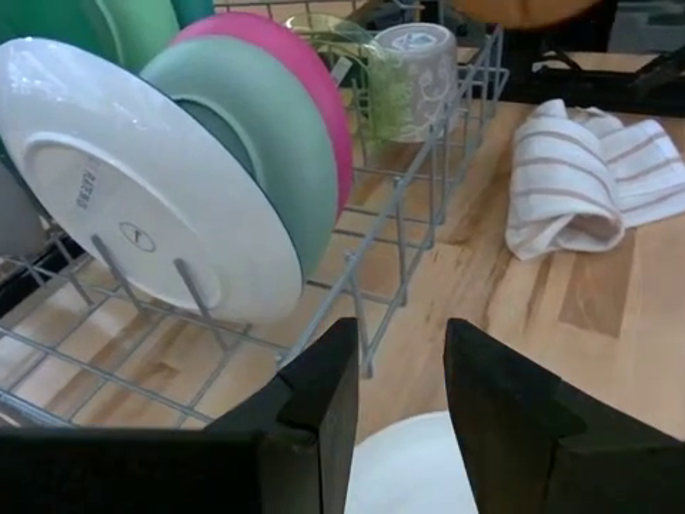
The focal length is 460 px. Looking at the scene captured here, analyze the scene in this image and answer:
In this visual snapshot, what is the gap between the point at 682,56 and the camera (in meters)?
0.52

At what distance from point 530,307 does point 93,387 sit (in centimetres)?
37.1

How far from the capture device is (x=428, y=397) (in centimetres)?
33.5

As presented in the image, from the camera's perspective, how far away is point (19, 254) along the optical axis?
1.493ft

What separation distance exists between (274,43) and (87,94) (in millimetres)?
121

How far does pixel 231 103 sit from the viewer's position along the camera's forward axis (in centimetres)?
26.9

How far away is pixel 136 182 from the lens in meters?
0.23

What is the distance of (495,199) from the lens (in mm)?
489

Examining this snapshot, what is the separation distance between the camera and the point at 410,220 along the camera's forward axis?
0.48m

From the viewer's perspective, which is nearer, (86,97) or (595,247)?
(86,97)

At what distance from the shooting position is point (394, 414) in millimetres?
330

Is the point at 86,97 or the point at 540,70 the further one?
the point at 540,70

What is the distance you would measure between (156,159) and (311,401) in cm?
19.6

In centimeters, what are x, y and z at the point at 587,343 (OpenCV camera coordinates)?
(18.6, 6.6, 34.8)

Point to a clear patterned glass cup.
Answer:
(415,64)

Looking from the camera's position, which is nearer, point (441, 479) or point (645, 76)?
point (441, 479)

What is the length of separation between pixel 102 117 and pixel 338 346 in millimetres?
197

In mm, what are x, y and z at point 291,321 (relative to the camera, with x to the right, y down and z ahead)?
(-44, 57, 406)
